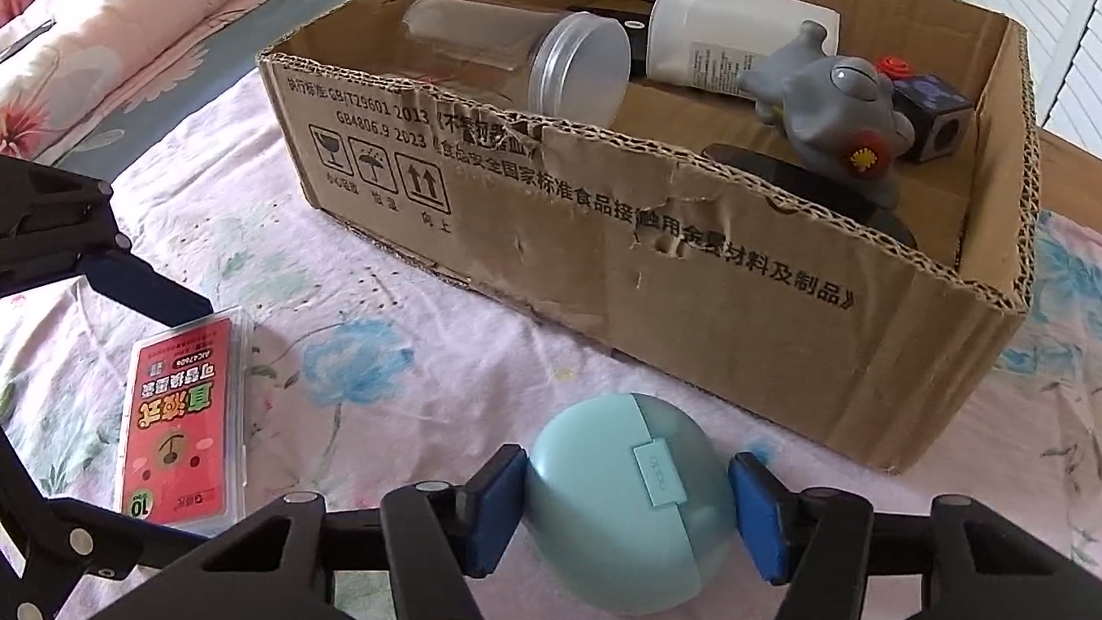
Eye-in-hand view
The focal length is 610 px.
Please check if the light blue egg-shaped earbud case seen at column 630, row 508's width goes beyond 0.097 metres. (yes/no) No
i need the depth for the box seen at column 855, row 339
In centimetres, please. 12.9 centimetres
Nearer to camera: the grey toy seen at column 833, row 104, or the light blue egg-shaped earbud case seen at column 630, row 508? The light blue egg-shaped earbud case
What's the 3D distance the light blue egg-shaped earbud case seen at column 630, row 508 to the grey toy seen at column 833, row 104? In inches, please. 5.4 inches
